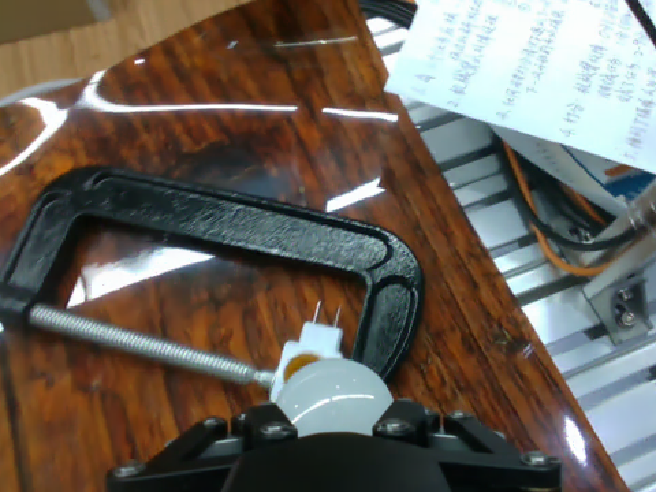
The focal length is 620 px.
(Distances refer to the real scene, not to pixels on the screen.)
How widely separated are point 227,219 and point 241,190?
32 millimetres

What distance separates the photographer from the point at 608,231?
37.9 centimetres

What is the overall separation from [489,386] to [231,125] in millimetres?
283

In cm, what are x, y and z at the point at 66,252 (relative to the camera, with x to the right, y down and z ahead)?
(-19.1, 0.4, 46.0)

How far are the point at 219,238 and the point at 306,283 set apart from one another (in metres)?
0.07

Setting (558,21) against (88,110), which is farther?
(88,110)

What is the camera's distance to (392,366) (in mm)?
414

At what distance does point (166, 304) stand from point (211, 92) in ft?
0.59

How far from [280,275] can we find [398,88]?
0.519 feet

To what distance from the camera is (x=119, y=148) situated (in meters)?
0.50

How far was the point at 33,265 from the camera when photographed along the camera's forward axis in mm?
449

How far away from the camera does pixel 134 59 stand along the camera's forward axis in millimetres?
524

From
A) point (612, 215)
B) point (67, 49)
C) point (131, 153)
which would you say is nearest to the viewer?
point (612, 215)

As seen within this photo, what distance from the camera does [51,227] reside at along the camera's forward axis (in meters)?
0.46

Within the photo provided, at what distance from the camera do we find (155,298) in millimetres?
453

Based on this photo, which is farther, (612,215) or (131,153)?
(131,153)

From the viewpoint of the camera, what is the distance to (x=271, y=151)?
19.45 inches

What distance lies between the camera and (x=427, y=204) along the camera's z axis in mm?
473

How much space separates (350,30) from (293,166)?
121 millimetres

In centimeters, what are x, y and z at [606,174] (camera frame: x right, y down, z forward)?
(19.7, -5.1, 43.3)

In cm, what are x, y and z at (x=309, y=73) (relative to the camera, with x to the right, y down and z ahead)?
(-1.5, -14.4, 51.4)

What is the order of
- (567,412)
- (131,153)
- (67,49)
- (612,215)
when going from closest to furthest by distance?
(567,412) → (612,215) → (131,153) → (67,49)

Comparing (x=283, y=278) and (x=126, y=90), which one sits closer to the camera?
(x=283, y=278)
